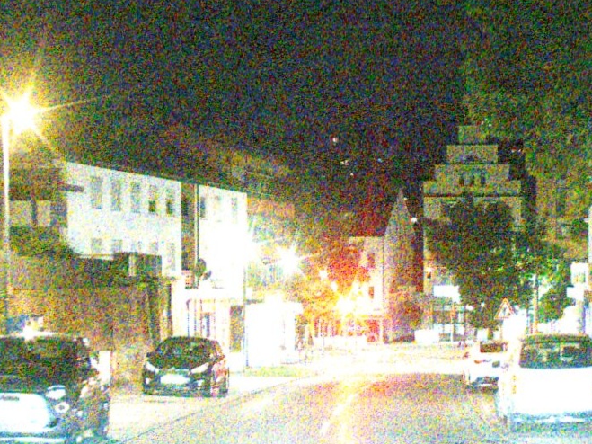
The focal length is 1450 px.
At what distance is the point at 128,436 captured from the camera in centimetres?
2304

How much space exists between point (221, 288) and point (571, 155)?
57.7 meters

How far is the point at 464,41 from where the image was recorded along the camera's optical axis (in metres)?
23.2

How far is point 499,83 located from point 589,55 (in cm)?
588

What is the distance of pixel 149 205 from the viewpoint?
262 ft

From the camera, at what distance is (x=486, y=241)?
5493 cm

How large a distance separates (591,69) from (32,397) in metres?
9.41

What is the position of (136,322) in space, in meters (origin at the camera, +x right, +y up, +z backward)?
(-5.17, -3.14, -47.83)

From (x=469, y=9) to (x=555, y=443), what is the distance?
623 centimetres

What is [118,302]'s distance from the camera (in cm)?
4518

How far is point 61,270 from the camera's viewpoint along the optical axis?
41.7 meters

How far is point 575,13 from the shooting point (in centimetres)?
2111

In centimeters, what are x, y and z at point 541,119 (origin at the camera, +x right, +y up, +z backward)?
(372, 149, -2200)

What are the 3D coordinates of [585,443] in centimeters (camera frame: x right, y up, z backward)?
(423, -309, -2089)

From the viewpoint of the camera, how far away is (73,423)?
19865mm

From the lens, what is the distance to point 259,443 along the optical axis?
2090 centimetres
